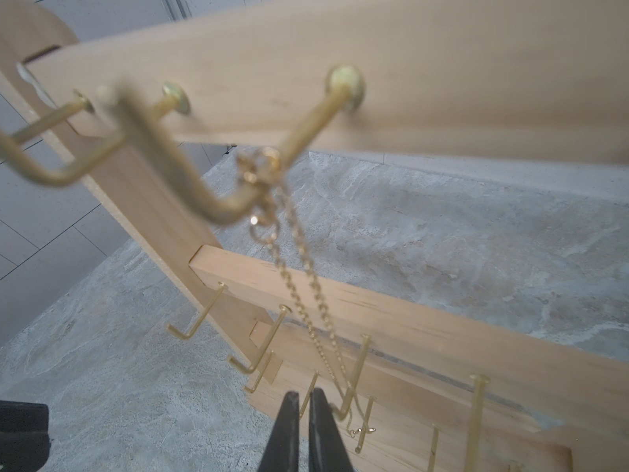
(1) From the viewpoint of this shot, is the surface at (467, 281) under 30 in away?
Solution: yep
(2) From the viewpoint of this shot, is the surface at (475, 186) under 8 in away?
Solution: nope
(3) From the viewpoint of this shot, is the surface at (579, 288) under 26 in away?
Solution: yep
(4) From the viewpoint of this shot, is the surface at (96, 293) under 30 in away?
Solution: yep
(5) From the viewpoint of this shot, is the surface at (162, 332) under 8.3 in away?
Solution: nope
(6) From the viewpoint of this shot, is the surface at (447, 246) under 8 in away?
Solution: nope
